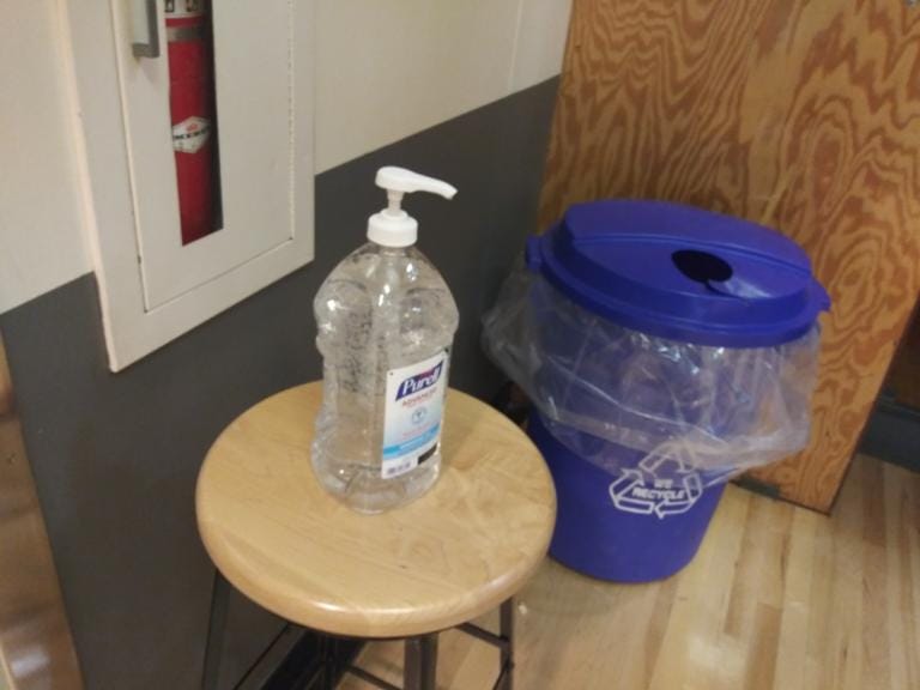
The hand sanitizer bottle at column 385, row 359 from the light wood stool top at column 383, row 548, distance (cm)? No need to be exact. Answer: about 18 cm
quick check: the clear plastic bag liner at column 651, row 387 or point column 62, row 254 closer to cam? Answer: point column 62, row 254
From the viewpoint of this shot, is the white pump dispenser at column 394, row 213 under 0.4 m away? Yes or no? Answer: no
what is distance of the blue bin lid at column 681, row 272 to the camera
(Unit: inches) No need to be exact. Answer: about 59 in
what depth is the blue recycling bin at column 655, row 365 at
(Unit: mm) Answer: about 1517 mm
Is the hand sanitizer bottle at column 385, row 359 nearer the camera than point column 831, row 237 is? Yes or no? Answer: yes
